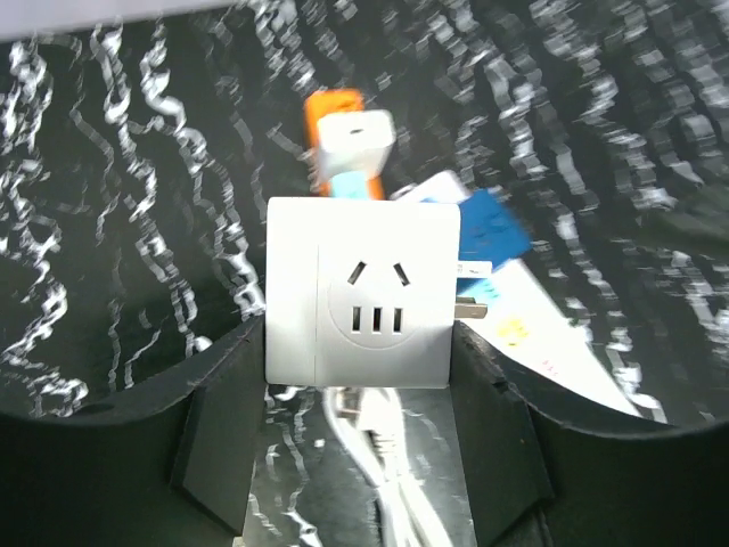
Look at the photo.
Relative to the camera, the spot at pixel (555,105) sits at a depth of 496 mm.
The range from the camera to the spot at pixel (598,280) is 447 mm.
In the real scene, the spot at pixel (370,353) and the spot at pixel (598,280) are separated by 390 mm, point to point.
The estimated depth of the spot at pixel (302,414) from the camera is 368 mm.
